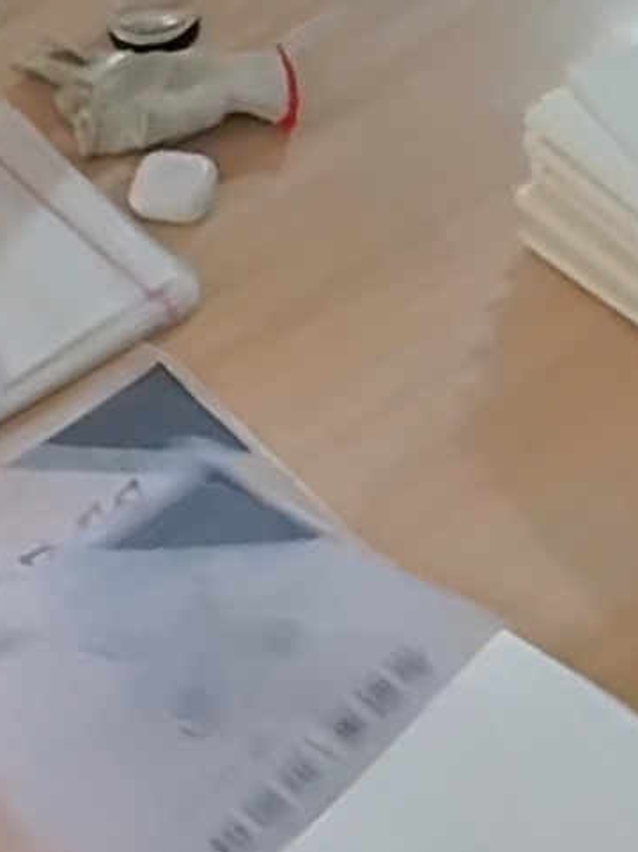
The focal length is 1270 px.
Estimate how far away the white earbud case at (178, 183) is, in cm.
78.5
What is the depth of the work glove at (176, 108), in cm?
83.2
